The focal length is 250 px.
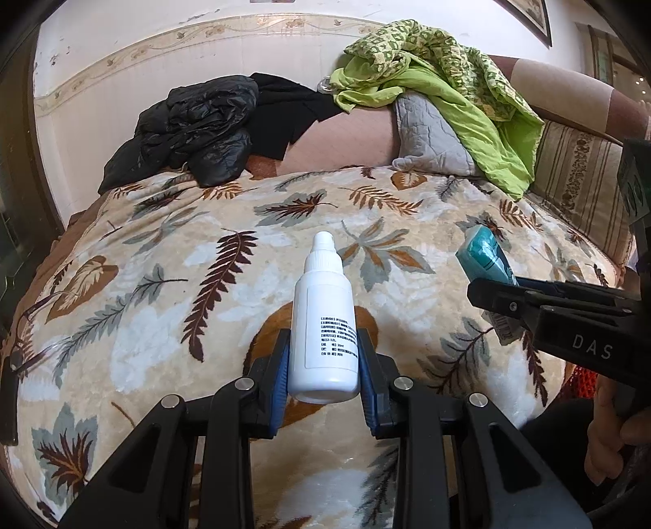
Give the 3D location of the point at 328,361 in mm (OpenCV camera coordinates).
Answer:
(1, 33, 88)

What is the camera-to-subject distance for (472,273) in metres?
0.14

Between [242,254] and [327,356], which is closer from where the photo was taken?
[327,356]

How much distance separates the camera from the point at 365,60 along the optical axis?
1.968 ft

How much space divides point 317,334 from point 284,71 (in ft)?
3.24

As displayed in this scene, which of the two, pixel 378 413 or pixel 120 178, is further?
pixel 120 178

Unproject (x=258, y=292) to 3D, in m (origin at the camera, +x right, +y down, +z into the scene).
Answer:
(-0.075, 0.024, 0.278)

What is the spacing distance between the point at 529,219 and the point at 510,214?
57 millimetres

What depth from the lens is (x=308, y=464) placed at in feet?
0.45

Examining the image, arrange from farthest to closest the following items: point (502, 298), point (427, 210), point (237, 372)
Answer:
point (427, 210) → point (237, 372) → point (502, 298)

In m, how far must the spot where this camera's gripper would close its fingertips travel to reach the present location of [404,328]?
0.13

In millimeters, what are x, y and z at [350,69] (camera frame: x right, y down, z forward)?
(89, -696, 656)

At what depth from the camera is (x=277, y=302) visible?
0.874 feet

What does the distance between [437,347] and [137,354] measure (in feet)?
0.98

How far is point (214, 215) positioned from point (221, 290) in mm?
198

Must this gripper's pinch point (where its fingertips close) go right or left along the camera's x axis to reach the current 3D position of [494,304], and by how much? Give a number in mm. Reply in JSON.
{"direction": "right", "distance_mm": 99}

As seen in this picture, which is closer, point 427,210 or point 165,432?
point 165,432

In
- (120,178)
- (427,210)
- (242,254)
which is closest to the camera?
(242,254)

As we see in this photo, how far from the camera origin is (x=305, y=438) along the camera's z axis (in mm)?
152

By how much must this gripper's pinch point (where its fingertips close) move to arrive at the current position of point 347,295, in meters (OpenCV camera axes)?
(0.011, -0.023, -0.013)

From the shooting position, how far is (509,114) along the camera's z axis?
57.3 centimetres

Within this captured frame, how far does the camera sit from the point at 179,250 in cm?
30.6

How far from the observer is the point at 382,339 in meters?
0.22

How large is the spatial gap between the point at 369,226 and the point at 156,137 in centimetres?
61.2

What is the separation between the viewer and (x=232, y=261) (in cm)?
32.1

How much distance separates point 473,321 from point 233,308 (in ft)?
0.85

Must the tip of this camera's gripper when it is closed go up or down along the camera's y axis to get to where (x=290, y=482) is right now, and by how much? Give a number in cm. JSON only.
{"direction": "down", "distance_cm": 11.1}
